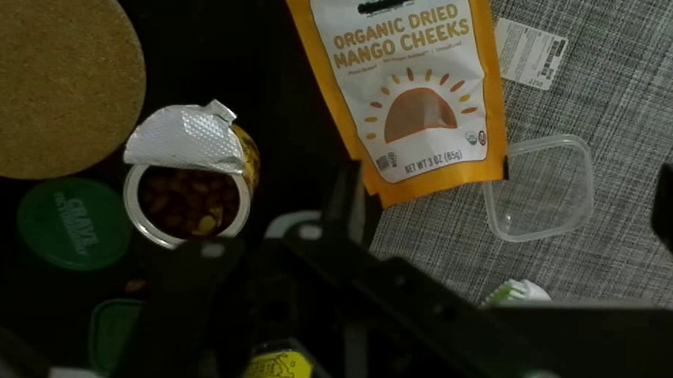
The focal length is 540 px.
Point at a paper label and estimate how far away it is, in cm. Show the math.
Position in the image: (530, 47)
Opposite edges: (496, 45), (558, 66)
Span in the image = √((558 − 496)² + (66 − 45)²) = 65 px
Actual span ≈ 5.4 cm
Distance from the camera = focal length × actual span ÷ span in the image = 540 × 5.4 ÷ 65 = 44.9 cm
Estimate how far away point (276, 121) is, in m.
0.432
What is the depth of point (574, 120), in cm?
45.6
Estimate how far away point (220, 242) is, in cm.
10.8
